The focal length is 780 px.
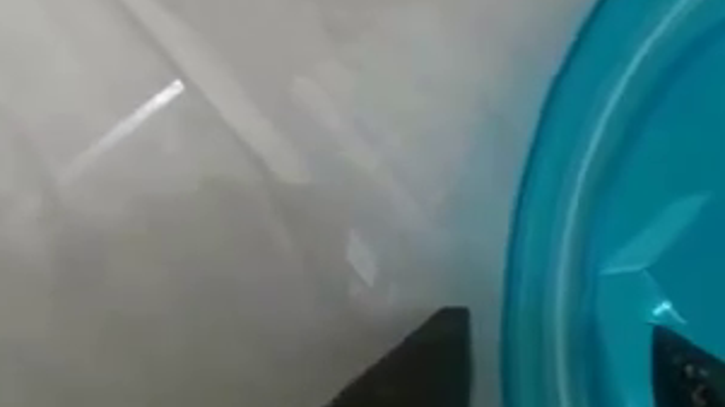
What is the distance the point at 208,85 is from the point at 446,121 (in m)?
0.030

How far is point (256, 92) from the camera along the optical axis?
0.316 feet

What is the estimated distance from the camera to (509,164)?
0.345ft

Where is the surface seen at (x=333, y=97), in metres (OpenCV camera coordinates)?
(-0.003, -0.013, 0.098)

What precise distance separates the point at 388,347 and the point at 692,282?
1.81 inches

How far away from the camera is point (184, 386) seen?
0.310ft

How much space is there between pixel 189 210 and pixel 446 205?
0.032 m

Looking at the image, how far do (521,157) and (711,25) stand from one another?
37mm

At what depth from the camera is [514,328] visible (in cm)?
10.2

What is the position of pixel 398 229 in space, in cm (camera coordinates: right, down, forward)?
(0.5, 0.3, 10.0)

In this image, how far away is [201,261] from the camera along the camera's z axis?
95 millimetres

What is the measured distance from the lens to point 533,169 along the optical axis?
0.342 ft

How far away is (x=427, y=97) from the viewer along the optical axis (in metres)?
0.101

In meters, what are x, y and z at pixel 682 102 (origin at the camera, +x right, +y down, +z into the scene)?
(0.047, -0.015, 0.110)

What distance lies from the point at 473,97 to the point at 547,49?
14 mm

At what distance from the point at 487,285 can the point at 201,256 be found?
0.036 metres

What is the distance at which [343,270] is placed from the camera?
98 millimetres

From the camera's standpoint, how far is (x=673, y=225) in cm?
11.0
